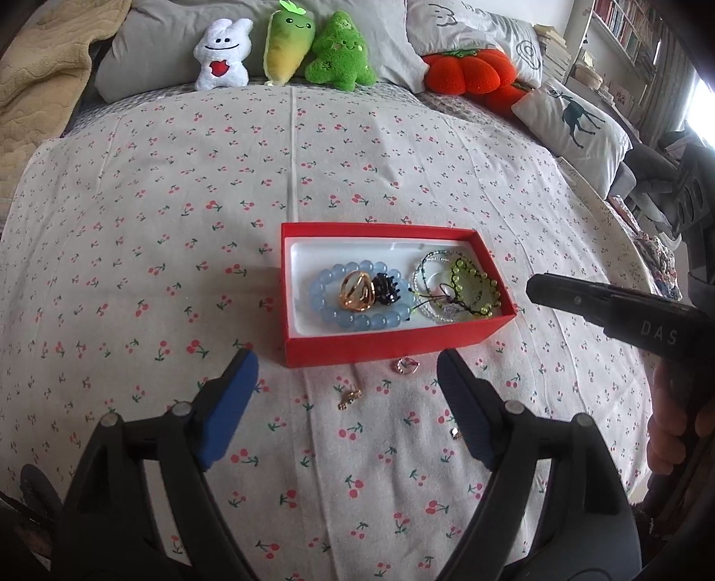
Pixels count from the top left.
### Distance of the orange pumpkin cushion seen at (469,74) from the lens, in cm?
56.0 cm

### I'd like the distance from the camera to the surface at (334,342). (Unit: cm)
16.2 cm

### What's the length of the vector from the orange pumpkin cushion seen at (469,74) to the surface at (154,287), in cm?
87.1 cm

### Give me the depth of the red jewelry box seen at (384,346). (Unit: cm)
18.3 cm

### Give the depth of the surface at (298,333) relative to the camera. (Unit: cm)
16.7 cm

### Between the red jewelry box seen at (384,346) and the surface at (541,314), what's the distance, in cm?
21.8 cm

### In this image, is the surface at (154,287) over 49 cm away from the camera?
nope

